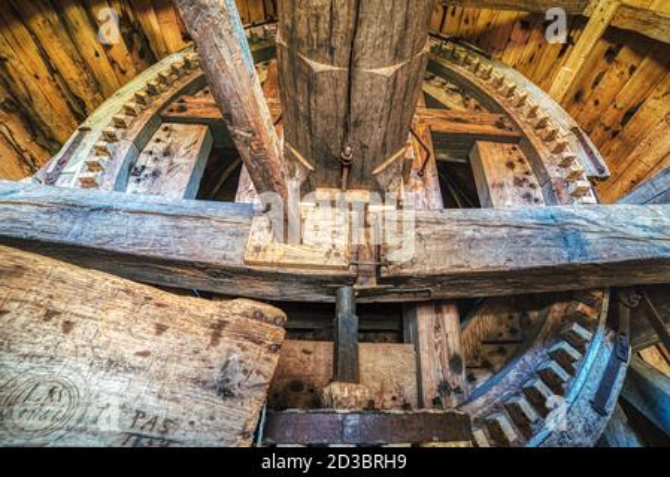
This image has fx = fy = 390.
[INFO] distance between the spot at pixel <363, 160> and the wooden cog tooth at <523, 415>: 1.13m
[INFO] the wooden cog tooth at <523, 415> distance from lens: 1.48m
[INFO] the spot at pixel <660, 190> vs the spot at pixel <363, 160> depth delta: 0.31m
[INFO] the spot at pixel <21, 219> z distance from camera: 1.40m
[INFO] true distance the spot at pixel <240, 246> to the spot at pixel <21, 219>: 0.79m
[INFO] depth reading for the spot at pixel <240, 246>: 1.40m
